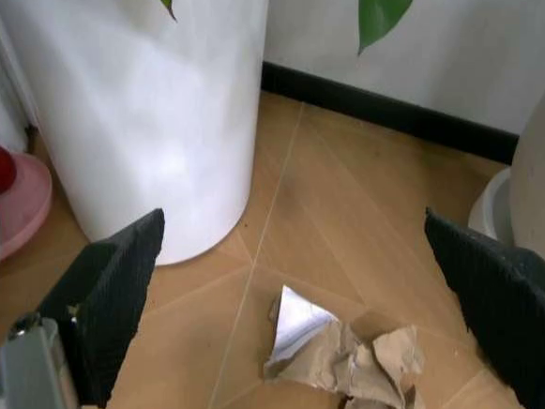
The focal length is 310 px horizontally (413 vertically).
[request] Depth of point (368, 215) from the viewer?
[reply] 61.4 centimeters.
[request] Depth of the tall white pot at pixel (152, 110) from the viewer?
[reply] 33.8 centimeters.
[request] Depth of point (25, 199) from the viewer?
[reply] 51.9 centimeters.
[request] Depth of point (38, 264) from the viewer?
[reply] 47.1 centimeters.
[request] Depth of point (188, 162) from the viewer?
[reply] 39.8 centimeters.
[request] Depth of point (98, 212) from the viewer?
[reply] 43.4 centimeters.
